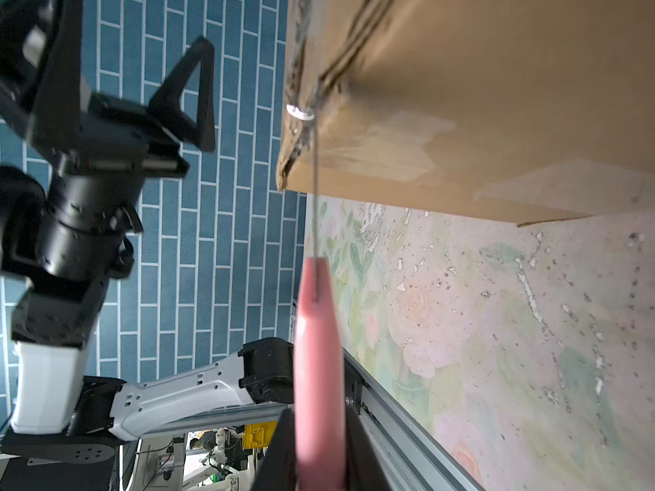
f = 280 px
front-most of point x=314, y=437, point x=164, y=414 = Point x=314, y=437.
farther from lens, the box at pixel x=494, y=83 or point x=447, y=145 = Point x=447, y=145.
Euclidean distance the pink handle at pixel x=317, y=379 to point x=238, y=114 = 74.5 cm.
the pink handle at pixel x=317, y=379 depth value = 6.7 cm.
point x=521, y=270 depth value = 20.4 cm.
point x=237, y=47 camera distance = 69.1 cm.
point x=266, y=160 depth estimate = 73.2 cm.
point x=238, y=114 camera depth = 70.0 cm.
